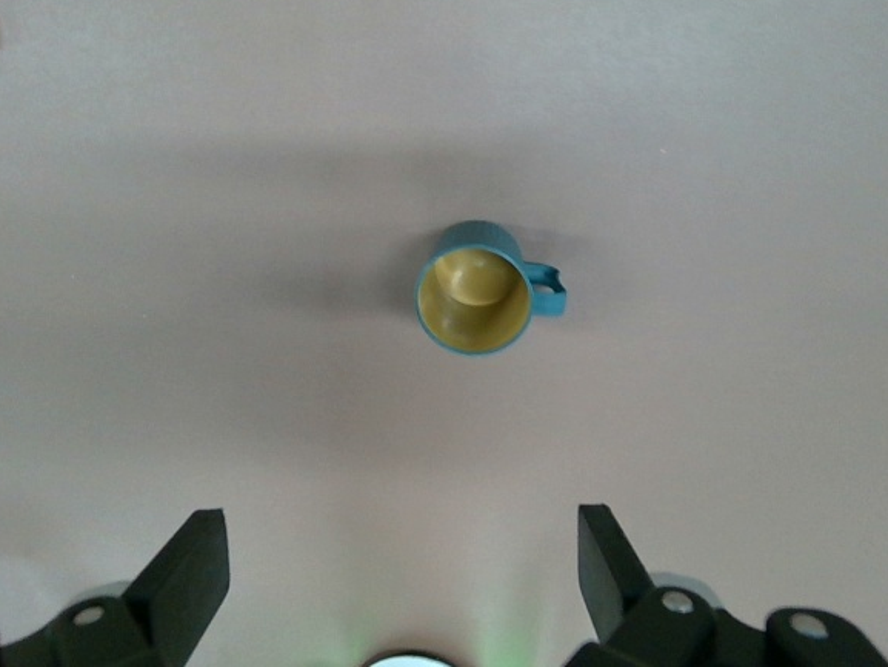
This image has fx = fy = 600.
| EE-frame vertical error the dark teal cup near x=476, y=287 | 31 mm up |
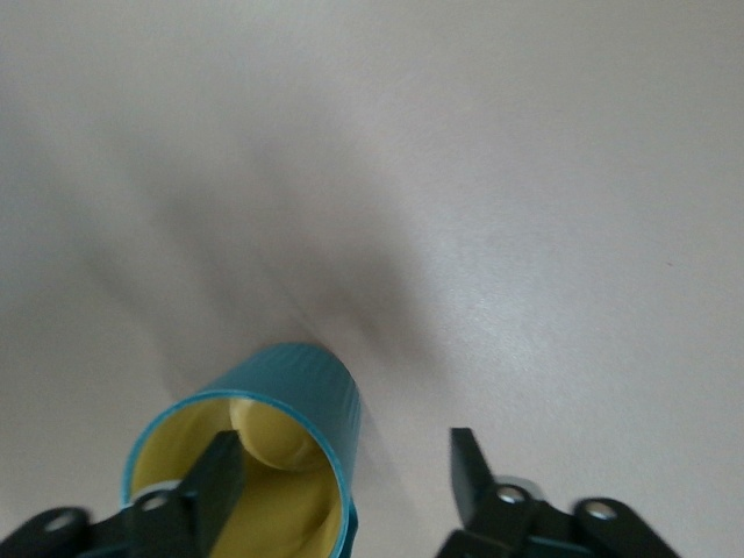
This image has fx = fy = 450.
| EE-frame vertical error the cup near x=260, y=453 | 40 mm down |
